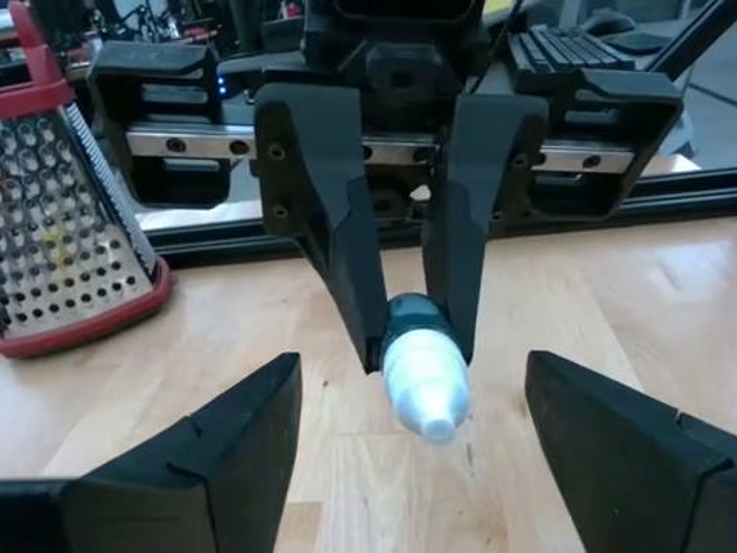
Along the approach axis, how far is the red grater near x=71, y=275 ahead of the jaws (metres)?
around 0.287 metres
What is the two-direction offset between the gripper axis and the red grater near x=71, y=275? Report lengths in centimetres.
25.4 centimetres to the left; 7.9 centimetres down
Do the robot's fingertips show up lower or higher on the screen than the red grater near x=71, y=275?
lower
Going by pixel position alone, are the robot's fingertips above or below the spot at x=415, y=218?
below
